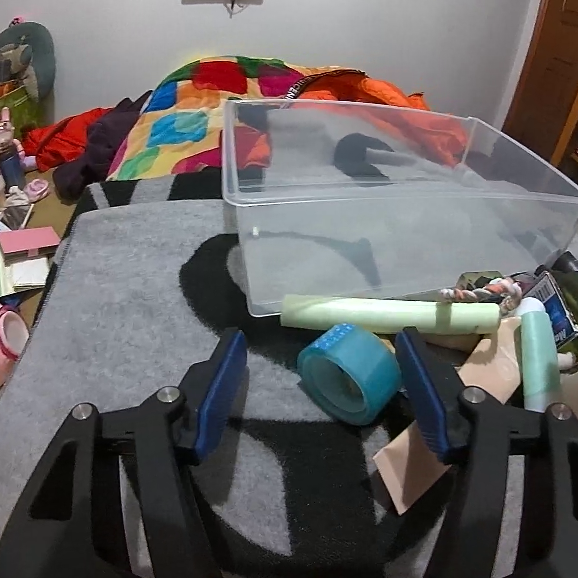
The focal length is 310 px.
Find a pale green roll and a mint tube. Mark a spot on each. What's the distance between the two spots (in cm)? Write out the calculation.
Pale green roll: pixel (388, 318), depth ≈ 13.7 cm
Mint tube: pixel (539, 353), depth ≈ 12.3 cm
Offset across the image ≈ 8.1 cm
Depth offset = 13.7 − 12.3 = 1.4 cm
Total distance = √(offset across the image² + depth offset²) = √(8.1² + 1.4²) = 8.2 cm
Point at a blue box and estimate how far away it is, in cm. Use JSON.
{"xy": [556, 308], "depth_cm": 14.8}
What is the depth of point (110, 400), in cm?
10.4
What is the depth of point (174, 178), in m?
0.26
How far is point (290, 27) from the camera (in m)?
1.34
